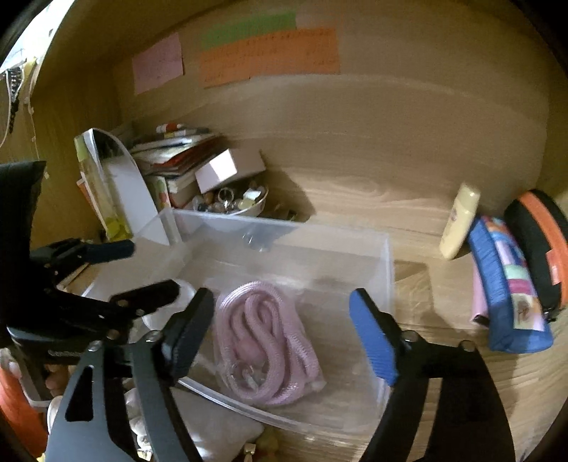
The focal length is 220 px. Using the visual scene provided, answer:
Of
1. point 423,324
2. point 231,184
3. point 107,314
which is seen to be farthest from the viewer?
point 231,184

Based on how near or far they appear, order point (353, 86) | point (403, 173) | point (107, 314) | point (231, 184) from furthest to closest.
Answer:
1. point (231, 184)
2. point (403, 173)
3. point (353, 86)
4. point (107, 314)

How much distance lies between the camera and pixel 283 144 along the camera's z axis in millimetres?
286

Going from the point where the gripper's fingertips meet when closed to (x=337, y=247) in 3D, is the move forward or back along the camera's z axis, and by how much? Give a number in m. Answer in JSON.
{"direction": "forward", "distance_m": 0.070}

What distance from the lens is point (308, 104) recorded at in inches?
9.41

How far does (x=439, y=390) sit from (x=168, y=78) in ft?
1.790

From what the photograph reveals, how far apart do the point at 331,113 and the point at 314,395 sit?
0.979 feet

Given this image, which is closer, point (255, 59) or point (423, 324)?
point (423, 324)

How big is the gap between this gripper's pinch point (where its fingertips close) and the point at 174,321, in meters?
0.067

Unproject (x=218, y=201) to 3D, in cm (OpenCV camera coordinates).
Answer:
(-8.1, -4.6, 27.7)

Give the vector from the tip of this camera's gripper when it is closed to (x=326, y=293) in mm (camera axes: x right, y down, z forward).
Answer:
(47, 24, 97)

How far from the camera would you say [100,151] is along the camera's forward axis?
227 mm

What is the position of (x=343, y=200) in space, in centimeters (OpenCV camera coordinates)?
(8.9, -5.2, 30.4)

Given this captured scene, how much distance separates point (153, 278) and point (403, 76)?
1.251 feet

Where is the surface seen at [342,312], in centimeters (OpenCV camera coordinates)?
(6.1, 7.6, 20.4)

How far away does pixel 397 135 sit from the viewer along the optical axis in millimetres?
219

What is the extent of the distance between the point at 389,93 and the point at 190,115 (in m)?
0.300

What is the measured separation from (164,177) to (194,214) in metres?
0.087

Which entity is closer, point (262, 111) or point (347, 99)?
point (347, 99)

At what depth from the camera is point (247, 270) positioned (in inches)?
10.26

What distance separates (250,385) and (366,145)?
28.2 centimetres

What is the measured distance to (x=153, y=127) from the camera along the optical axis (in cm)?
33.9

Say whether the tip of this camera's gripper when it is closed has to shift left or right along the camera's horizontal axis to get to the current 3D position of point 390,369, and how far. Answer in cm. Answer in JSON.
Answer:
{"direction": "right", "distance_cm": 3.9}

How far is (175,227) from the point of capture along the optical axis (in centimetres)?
26.0

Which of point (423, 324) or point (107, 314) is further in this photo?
point (423, 324)

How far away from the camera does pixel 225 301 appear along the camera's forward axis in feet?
0.644

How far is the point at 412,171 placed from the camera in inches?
9.35
